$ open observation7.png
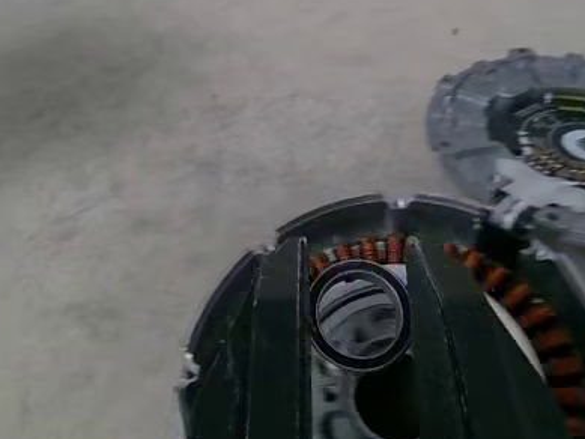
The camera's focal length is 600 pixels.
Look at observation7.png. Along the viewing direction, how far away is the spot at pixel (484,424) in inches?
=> Roughly 2.6 inches
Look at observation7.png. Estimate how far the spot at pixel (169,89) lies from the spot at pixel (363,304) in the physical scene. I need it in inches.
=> Roughly 5.0 inches
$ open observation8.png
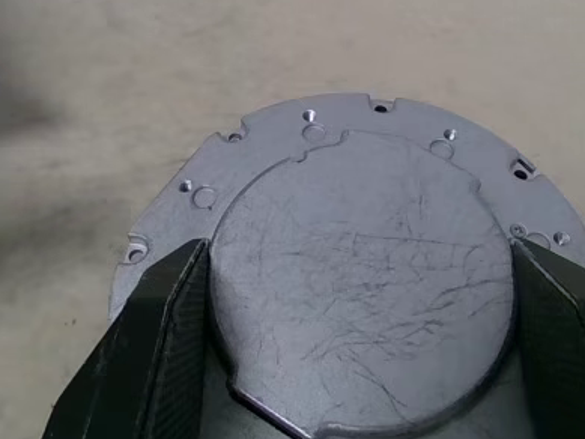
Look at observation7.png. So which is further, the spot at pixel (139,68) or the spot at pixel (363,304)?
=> The spot at pixel (139,68)
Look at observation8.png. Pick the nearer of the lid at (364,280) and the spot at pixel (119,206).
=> The lid at (364,280)
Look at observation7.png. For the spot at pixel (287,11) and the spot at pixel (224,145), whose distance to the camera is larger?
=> The spot at pixel (287,11)
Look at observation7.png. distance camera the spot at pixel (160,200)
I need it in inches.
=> Roughly 6.9 inches
